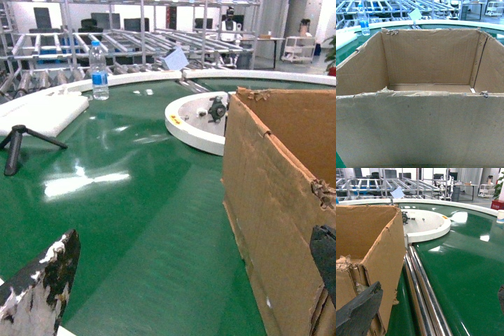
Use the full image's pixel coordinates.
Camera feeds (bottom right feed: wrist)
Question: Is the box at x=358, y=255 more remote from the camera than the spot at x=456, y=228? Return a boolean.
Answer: False

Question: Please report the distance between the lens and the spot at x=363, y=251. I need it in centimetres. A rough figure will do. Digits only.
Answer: 51

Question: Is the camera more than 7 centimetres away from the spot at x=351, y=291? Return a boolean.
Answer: True

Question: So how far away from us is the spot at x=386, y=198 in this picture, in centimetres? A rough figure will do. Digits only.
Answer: 161

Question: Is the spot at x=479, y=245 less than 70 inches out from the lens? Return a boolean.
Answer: True

